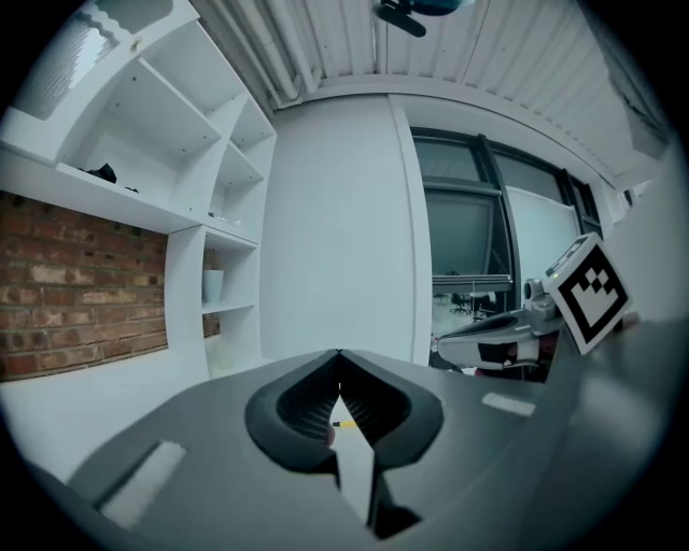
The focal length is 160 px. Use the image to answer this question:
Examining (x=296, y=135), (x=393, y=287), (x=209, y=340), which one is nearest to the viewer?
(x=209, y=340)

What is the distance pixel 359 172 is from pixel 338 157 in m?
0.197

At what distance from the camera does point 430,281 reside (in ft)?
2.841

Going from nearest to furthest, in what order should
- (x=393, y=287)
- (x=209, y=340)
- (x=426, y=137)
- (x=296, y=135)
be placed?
(x=209, y=340) < (x=393, y=287) < (x=296, y=135) < (x=426, y=137)

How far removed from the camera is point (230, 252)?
0.661 m

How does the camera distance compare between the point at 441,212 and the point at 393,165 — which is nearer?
the point at 393,165

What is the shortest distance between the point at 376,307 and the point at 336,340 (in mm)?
306

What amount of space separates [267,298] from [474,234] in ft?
6.107

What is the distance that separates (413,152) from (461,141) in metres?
1.148

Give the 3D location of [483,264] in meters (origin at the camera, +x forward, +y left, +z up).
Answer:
(1.290, -1.352, 0.092)

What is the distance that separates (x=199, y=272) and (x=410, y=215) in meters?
1.036

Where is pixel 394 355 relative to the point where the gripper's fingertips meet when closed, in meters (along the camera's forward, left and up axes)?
(0.761, -0.287, -0.428)

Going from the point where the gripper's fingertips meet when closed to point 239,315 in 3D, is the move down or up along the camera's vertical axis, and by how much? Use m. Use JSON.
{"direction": "down", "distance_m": 0.134}

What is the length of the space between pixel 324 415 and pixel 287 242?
100.5cm

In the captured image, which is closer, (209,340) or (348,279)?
(209,340)

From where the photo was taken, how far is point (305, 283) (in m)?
0.954

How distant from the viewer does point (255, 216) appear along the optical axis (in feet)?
2.147

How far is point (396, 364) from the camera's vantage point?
0.278 feet

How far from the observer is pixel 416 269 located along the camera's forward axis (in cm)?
88.0

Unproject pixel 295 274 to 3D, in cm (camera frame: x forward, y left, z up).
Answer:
(96.5, 29.7, -0.8)

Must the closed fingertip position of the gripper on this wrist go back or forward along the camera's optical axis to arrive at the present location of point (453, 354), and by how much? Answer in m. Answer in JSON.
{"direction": "forward", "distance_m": 0.021}

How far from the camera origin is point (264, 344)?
0.974 metres

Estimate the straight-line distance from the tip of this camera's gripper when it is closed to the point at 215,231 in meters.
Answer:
0.563

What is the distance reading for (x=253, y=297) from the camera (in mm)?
635

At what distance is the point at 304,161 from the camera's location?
100.9cm

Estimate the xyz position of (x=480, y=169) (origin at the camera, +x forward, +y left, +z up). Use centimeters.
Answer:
(130.0, -151.5, 116.1)

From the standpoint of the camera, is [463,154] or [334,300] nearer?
[334,300]
